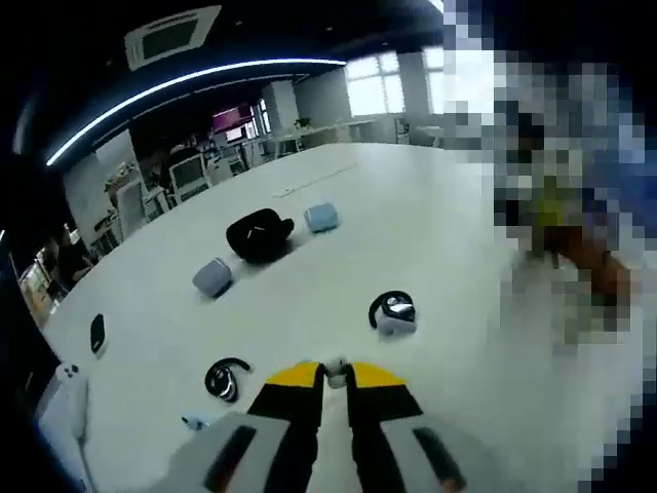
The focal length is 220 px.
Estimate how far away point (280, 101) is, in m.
4.73
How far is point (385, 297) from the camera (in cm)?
20.1
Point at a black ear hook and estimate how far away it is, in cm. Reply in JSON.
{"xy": [226, 377], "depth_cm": 14.9}
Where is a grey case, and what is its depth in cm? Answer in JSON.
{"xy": [211, 277], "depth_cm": 24.5}
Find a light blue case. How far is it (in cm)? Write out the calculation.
Position in the image: (321, 217)
Edge pixels: (306, 221), (338, 213)
Size in the image = √((338 - 306)² + (221 - 213)²) = 33 px
True size ≈ 5.1 cm
Distance from the camera = focal length · true size / size in the image = 220 · 5.1 / 33 = 34.0 cm
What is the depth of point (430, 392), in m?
0.13
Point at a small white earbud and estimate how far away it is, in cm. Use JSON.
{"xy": [335, 368], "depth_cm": 10.7}
